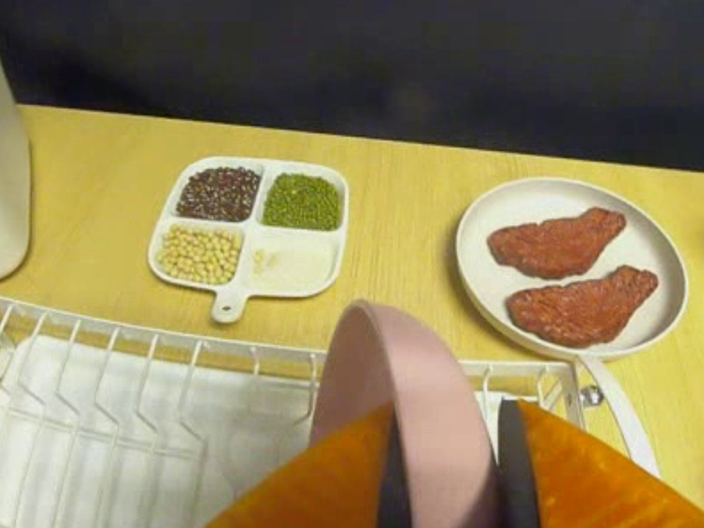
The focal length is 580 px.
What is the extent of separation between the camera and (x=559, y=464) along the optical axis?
0.112m

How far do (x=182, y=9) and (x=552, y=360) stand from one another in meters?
0.503

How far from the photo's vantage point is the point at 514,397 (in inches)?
14.77

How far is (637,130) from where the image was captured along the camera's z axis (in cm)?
65.5

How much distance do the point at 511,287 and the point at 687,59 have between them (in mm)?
411

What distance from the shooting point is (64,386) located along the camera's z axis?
369 mm

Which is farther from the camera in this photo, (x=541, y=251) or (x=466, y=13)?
(x=466, y=13)

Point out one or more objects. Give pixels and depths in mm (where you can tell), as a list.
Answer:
- pink plate (406, 381)
- dish rack (24, 399): 356 mm

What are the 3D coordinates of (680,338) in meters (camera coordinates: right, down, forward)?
(0.263, 0.080, 0.423)

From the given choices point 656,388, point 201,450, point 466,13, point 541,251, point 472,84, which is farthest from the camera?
point 472,84

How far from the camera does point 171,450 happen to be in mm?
345

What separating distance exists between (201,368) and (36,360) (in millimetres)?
129

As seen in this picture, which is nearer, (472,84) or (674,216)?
(674,216)

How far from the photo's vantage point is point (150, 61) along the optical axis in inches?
22.39

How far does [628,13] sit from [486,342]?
43.1 centimetres

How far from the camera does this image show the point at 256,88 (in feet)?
1.971

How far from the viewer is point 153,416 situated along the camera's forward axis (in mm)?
361

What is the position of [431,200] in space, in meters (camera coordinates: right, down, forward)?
(0.073, -0.068, 0.536)
